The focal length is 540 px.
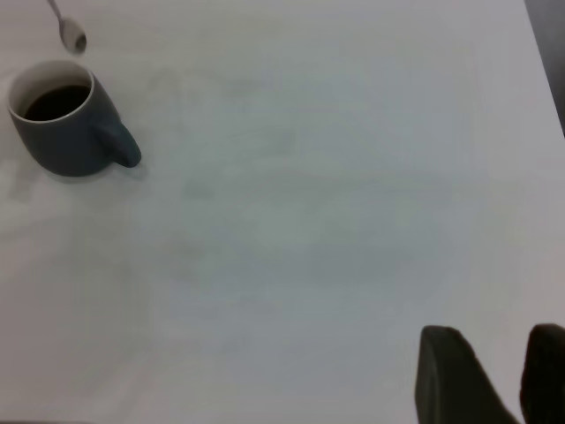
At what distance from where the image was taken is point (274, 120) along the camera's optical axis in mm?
611

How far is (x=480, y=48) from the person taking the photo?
0.68 meters

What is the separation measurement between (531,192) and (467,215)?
0.258 feet

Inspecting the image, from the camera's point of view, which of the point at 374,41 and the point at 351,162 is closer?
the point at 351,162

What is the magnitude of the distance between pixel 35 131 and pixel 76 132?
0.04 m

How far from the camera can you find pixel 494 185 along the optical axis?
1.883 ft

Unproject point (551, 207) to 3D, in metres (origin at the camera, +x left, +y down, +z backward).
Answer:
(-0.284, -0.010, -0.562)

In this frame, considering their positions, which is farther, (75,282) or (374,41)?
(374,41)

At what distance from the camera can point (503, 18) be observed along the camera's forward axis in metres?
0.70

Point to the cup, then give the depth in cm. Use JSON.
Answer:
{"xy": [62, 124], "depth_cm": 49.3}

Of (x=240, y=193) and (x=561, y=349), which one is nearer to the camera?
(x=561, y=349)

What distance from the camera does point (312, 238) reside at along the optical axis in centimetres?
53.8

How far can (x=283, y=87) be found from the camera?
636 mm

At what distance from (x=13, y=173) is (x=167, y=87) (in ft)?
0.63

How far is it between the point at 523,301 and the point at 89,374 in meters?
0.40

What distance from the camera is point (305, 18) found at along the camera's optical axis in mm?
694

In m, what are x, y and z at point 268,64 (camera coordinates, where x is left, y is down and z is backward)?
(0.011, -0.185, -0.654)

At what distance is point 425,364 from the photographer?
0.11 metres
